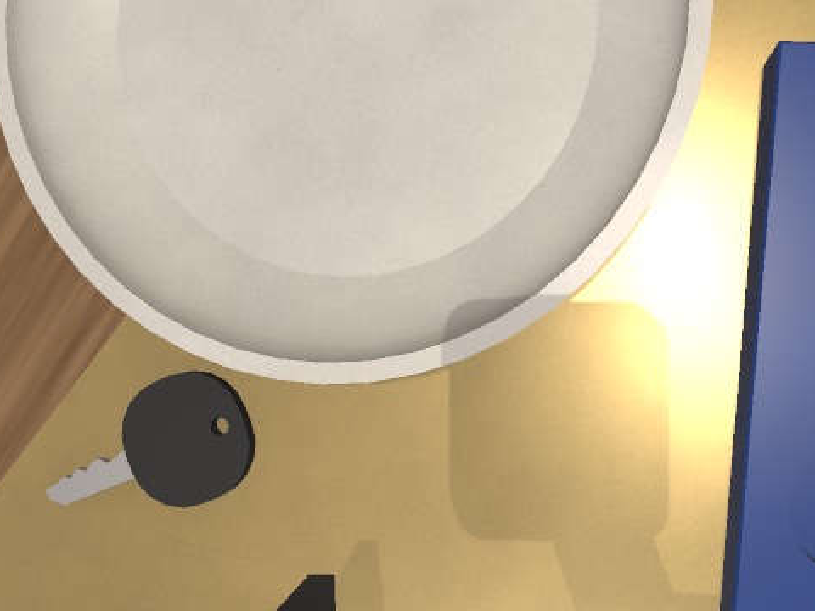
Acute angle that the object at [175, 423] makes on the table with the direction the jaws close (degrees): 22
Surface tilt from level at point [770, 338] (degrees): 0
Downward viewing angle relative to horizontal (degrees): 76
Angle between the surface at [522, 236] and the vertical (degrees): 64
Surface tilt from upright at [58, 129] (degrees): 51
